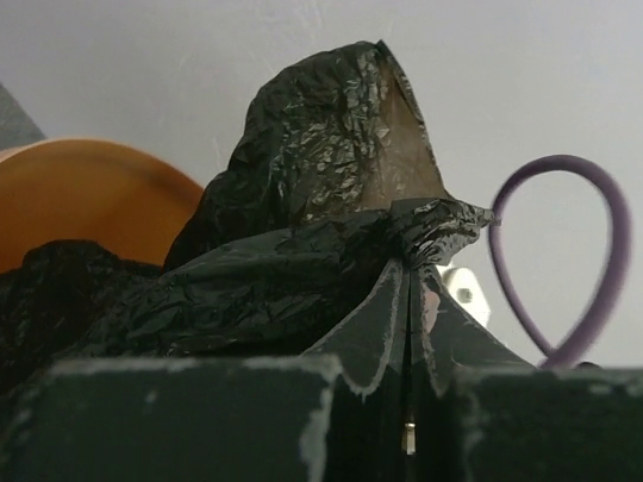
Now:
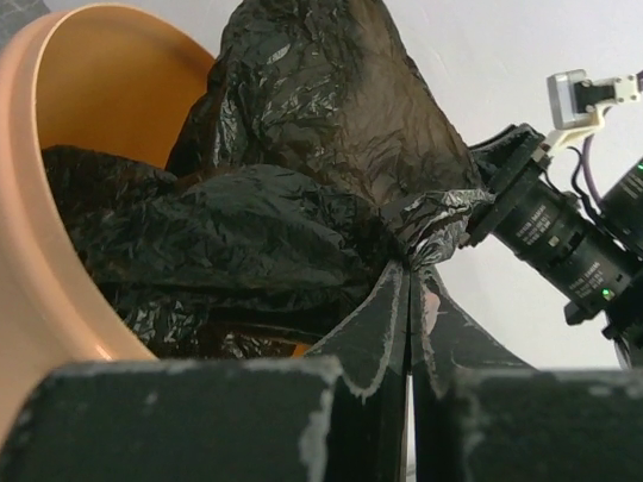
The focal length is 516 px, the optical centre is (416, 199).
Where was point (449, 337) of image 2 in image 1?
on the gripper
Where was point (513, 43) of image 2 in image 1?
[500, 96]
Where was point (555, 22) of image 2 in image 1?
[542, 72]
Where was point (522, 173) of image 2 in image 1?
moved
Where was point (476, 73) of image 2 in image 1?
[462, 128]
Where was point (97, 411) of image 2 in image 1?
on the gripper
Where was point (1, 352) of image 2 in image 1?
out of view
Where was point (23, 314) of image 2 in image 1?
out of view
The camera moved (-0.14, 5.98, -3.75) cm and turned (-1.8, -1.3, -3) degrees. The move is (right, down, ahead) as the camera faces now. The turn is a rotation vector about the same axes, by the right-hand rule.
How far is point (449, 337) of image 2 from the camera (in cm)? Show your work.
Match in image 1: it moves with the camera, so can't triangulate
Depth by eye ~ 8.5 cm
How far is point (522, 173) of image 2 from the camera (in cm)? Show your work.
Match in image 1: it moved, so can't triangulate
Depth by eye ~ 36.2 cm
